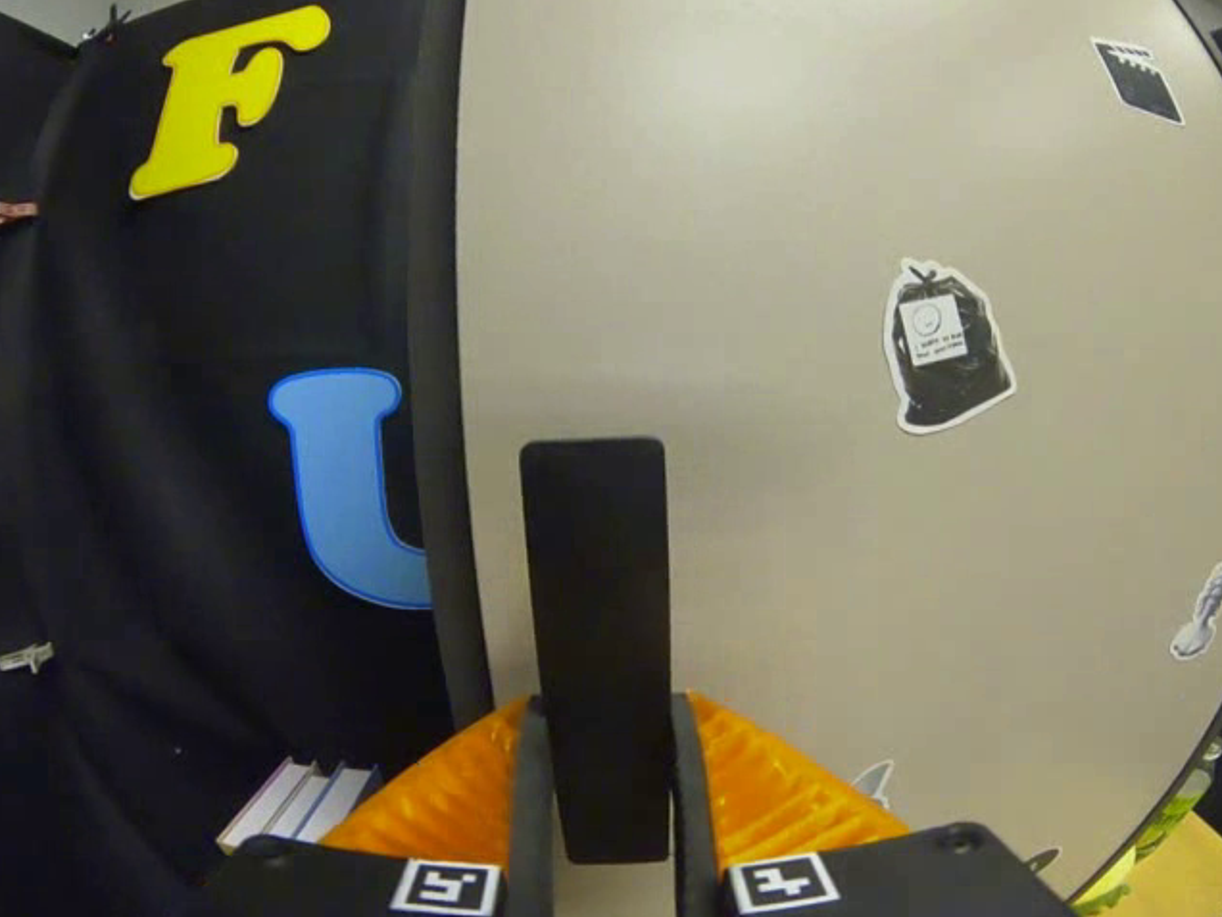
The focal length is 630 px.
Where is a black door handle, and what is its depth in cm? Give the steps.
Position in the image: (596, 641)
Endpoints: (536, 655), (669, 649)
Size in pixels = √((669 - 536)² + (655 - 649)²) = 133 px
Real size ≈ 3.0 cm
Depth = focal length × real size / size in pixels = 630 × 3.0 / 133 = 14.2 cm
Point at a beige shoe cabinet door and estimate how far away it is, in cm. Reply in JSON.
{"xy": [871, 297], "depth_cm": 15.4}
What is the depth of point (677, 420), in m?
0.16
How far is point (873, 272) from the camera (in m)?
0.15
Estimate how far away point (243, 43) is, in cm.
52.7
